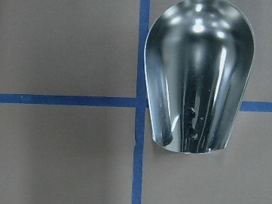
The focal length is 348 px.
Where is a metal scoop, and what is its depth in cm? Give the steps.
Pixel: (199, 71)
Edge pixels: (145, 44), (254, 44)
Size in pixels = 254 - 145 = 109 px
Real size ≈ 9.5 cm
Depth = focal length × real size / size in pixels = 348 × 9.5 / 109 = 30.3 cm
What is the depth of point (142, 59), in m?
0.358
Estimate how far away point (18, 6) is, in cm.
36.9
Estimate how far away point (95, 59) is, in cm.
36.2
